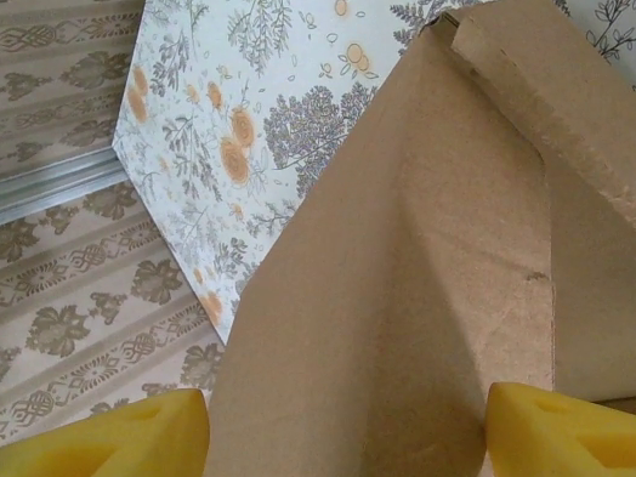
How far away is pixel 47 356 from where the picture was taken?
0.611m

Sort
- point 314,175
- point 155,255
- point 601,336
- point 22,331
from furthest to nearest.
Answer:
point 155,255 > point 22,331 > point 314,175 > point 601,336

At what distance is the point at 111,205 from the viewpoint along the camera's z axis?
695 millimetres

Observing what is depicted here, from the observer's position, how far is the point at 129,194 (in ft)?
2.333

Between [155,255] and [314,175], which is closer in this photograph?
[314,175]

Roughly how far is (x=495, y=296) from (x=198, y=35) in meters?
0.332

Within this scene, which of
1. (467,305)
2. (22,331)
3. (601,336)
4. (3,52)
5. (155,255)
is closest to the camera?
(467,305)

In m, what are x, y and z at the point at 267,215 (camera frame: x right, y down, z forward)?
(-0.042, -0.019, 0.399)

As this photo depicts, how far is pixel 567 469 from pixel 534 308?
0.057m

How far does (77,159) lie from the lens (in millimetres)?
657

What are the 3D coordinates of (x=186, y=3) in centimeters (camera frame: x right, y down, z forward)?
(-9.9, -17.7, 35.6)

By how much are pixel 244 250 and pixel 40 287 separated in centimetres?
33.5

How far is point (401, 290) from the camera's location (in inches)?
3.81

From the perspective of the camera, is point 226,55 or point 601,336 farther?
point 226,55

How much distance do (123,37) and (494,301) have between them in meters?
0.477

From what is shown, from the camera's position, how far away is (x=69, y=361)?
620 mm

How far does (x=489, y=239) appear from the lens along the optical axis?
11.3 cm

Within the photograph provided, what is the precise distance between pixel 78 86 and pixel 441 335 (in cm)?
52.9

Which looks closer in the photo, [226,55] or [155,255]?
[226,55]

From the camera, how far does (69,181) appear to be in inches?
25.92

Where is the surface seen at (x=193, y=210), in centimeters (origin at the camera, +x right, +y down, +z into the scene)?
(-13.4, -3.0, 51.7)

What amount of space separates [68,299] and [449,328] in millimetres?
650

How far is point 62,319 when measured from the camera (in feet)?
2.063
